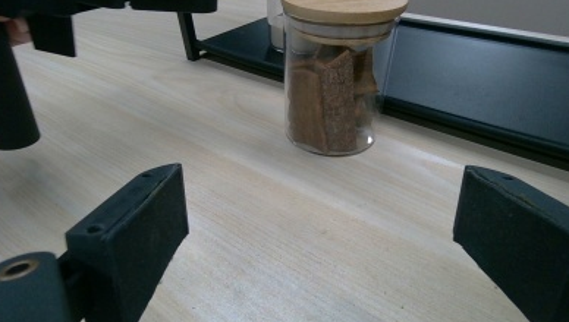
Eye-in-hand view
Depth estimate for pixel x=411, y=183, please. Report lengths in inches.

7.2 inches

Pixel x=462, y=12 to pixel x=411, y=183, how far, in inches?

61.4 inches

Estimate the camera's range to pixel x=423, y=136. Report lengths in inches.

8.6 inches

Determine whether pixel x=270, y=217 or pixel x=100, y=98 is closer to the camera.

Pixel x=270, y=217

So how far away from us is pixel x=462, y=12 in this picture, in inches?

54.6 inches

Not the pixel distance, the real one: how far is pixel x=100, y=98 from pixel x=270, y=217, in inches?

7.7 inches

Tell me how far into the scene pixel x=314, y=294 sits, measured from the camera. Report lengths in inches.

5.2 inches

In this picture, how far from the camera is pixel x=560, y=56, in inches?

11.5 inches

